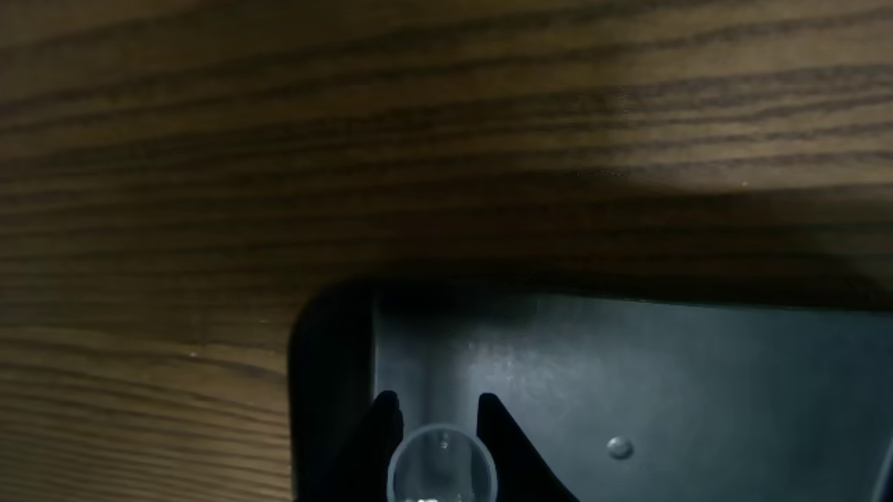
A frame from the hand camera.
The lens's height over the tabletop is 13.6 cm.
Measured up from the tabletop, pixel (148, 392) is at 0.0 cm.
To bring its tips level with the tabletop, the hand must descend 5.0 cm.
